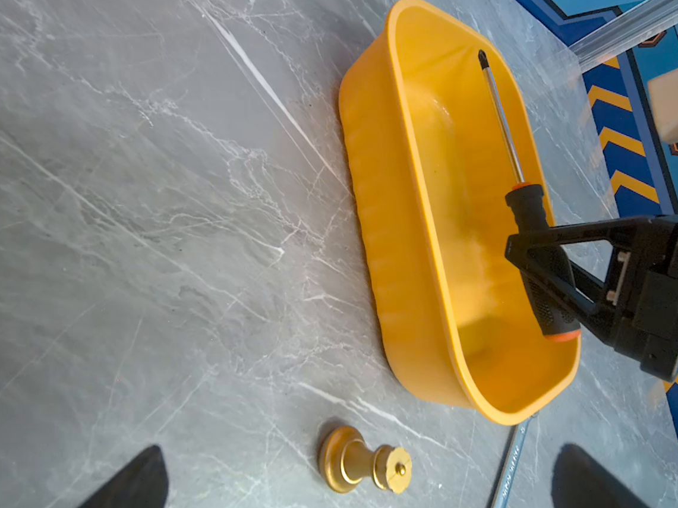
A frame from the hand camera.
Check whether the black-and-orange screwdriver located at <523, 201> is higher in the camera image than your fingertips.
yes
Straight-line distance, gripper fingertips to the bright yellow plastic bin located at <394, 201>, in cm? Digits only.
15.1
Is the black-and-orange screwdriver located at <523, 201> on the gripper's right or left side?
right
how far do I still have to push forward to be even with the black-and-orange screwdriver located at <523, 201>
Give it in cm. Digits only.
19.0
